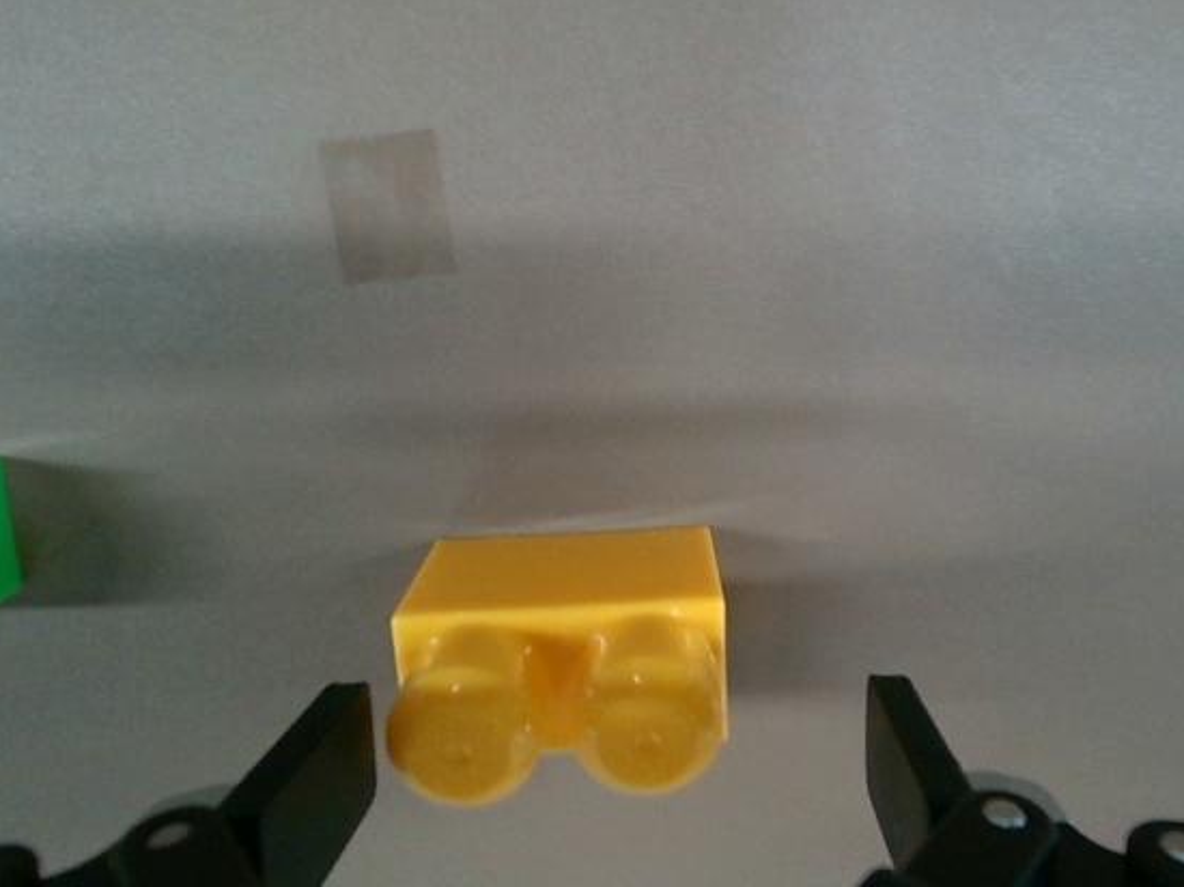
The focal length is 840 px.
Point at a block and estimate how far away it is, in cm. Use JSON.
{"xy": [537, 644], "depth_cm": 15.5}
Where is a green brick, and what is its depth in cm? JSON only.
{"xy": [3, 580], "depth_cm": 17.8}
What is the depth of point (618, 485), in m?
0.187
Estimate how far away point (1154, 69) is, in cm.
17.6
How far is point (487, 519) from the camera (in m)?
0.187
